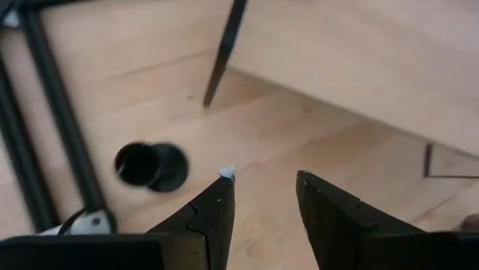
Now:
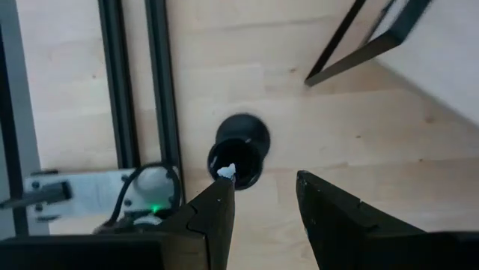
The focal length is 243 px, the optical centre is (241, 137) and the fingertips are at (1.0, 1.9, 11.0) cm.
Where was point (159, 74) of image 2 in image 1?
[63, 126]
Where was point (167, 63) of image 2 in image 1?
[69, 116]
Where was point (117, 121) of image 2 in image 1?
[24, 184]
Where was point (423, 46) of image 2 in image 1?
[255, 51]
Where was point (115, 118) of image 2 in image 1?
[23, 183]
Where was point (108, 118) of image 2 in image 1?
[12, 187]
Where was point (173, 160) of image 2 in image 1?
[97, 205]
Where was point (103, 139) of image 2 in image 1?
[10, 214]
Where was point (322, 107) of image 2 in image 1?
[224, 121]
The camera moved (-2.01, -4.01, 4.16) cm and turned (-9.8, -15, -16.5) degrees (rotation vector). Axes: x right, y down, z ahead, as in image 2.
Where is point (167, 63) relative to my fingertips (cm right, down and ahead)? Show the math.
In image 1: (69, 116)
Lens distortion: small
Corrected for the turn = (69, 116) rotated by (9.8, 15, 16.5) degrees = (162, 43)
Disparity in y = 43 − 63 = -20 px
Pixels from centre = 43 − 137 = -94 px
Depth = (focal length × move down − pixels from centre × move ahead) ÷ disparity = (243 × (-4.01) − (-94) × 4.16) ÷ (-20) = (-974.43 − (-391.04)) ÷ (-20) = -583.39 ÷ (-20) = 29.2 cm
Right of the camera = (x − centre x) × depth ÷ focal length = (167 − 241) × 29.2 ÷ 243 = -8.9 cm
Down from the camera = (y − centre y) × depth ÷ focal length = (63 − 137) × 29.2 ÷ 243 = -8.9 cm
From the fingertips = (right, down, depth) − fingertips = (-8.9, -8.9, 29.2) − (1.0, 1.9, 11.0) = (-9.9, -10.8, 18.2) cm
Is that point where the fingertips would close? no
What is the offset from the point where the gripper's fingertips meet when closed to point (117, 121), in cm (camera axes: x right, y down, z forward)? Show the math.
In image 1: (24, 184)
Lens distortion: small
Corrected for the turn = (24, 184) rotated by (9.8, 15, 16.5) degrees = (120, 93)
Disparity in y = 93 − 121 = -28 px
Pixels from centre = 93 − 137 = -44 px
Depth = (focal length × move down − pixels from centre × move ahead) ÷ disparity = (243 × (-4.01) − (-44) × 4.16) ÷ (-28) = (-974.43 − (-183.04)) ÷ (-28) = -791.39 ÷ (-28) = 28.3 cm
Right of the camera = (x − centre x) × depth ÷ focal length = (117 − 241) × 28.3 ÷ 243 = -14.4 cm
Down from the camera = (y − centre y) × depth ÷ focal length = (121 − 137) × 28.3 ÷ 243 = -1.9 cm
From the fingertips = (right, down, depth) − fingertips = (-14.4, -1.9, 28.3) − (1.0, 1.9, 11.0) = (-15.4, -3.8, 17.3) cm
Is that point where the fingertips would close? no
